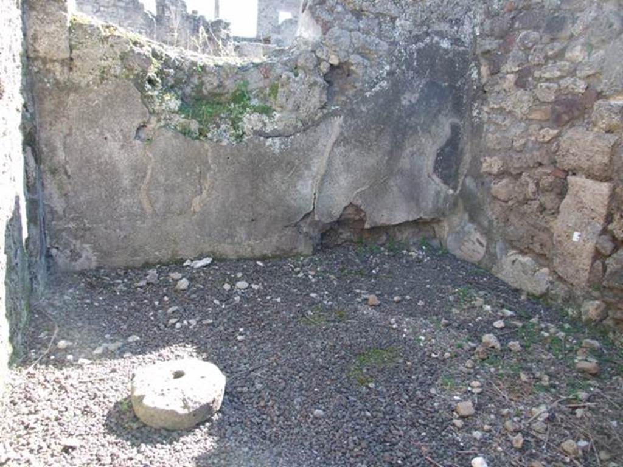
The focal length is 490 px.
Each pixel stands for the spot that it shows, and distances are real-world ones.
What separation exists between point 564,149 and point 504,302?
89 centimetres

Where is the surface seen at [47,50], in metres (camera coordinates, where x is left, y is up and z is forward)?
(1.35, 0.94, 2.51)

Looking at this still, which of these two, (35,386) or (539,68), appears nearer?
(35,386)

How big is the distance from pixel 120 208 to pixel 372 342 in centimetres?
157

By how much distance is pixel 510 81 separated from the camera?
2893mm

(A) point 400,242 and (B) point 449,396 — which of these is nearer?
(B) point 449,396

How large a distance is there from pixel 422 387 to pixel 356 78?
1863 mm

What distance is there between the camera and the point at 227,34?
703 cm

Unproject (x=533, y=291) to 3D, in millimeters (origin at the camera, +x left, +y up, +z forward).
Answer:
(-1269, -332, 2803)

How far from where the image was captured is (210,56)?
2.98 m

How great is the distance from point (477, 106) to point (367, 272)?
1.29 meters

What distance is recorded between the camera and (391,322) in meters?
2.54

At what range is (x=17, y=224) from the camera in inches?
87.1

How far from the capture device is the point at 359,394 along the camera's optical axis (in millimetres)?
2029

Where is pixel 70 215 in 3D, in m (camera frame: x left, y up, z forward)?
(1.32, 0.10, 2.68)

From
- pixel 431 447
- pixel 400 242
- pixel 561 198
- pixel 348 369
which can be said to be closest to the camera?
pixel 431 447

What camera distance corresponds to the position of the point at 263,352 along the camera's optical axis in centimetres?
227

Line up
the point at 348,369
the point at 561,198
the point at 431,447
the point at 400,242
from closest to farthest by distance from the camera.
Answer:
the point at 431,447, the point at 348,369, the point at 561,198, the point at 400,242

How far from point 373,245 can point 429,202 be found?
0.48 metres

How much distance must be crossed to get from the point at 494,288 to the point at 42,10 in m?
2.87

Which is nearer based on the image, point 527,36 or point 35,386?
point 35,386

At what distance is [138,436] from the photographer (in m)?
1.73

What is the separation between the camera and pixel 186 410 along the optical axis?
5.78 feet
